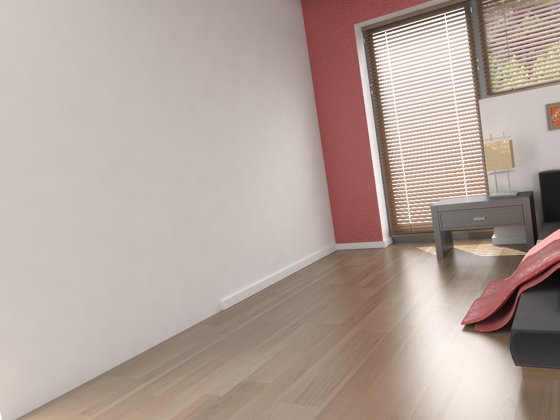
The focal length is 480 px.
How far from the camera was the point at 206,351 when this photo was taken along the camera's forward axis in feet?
8.34

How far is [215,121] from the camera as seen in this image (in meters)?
3.41

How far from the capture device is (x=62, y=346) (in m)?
2.28

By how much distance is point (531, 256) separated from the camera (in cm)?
243

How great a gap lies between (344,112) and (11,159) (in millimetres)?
3163

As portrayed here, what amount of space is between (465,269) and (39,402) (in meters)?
2.71

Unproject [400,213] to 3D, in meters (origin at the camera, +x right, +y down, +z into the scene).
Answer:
(1.17, 0.03, 4.71)

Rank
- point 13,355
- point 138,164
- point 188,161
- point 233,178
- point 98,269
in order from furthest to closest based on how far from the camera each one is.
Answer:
1. point 233,178
2. point 188,161
3. point 138,164
4. point 98,269
5. point 13,355

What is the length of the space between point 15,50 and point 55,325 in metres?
1.28

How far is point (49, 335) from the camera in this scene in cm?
223

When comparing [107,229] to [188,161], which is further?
[188,161]

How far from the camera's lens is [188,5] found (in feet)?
10.7

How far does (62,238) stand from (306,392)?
4.45ft

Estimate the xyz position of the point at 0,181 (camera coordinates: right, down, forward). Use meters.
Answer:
(-1.21, -0.12, 2.11)

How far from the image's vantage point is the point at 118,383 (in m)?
2.30

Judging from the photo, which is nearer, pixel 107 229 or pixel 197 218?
pixel 107 229

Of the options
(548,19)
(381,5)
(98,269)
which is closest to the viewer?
(98,269)

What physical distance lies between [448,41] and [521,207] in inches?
67.1

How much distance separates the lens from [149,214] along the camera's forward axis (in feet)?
9.24

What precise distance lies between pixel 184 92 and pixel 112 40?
1.91 feet

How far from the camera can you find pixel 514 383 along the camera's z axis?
174 centimetres

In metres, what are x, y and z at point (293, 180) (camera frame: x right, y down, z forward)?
(0.12, -0.26, 4.29)
